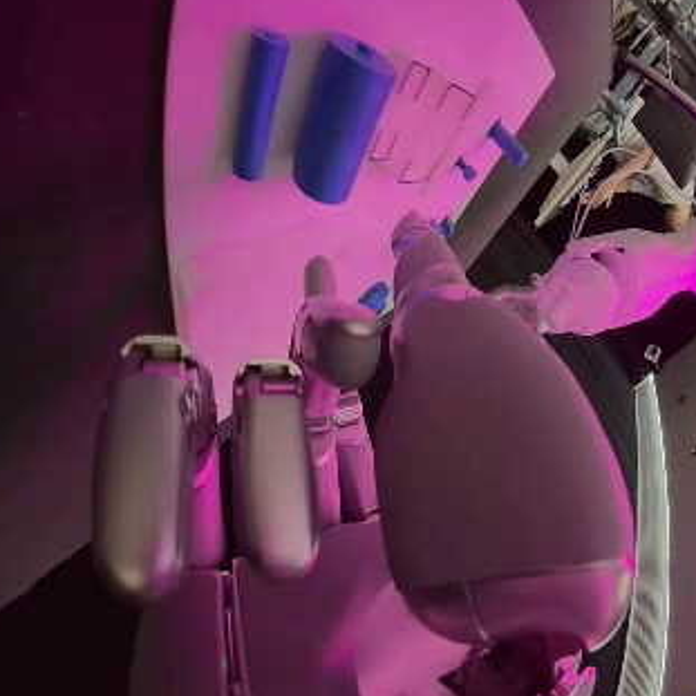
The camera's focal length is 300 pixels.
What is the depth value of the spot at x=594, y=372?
That's 1.801 m.
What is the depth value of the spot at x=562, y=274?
That's 0.333 m.
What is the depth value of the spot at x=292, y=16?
That's 0.087 m.
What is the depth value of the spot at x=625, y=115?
That's 0.750 m.
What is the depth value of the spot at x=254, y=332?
That's 0.242 m.
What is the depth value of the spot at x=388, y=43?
That's 0.120 m.
